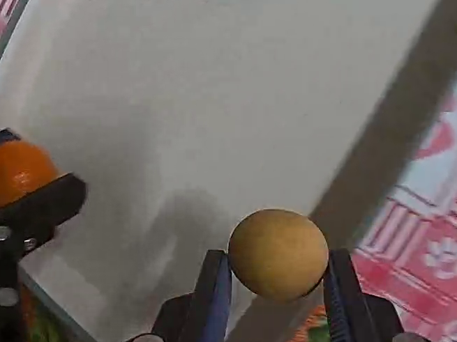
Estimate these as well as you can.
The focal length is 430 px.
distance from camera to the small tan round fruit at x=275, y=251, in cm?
10.8 cm.
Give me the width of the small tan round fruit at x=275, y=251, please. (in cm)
2.6 cm.
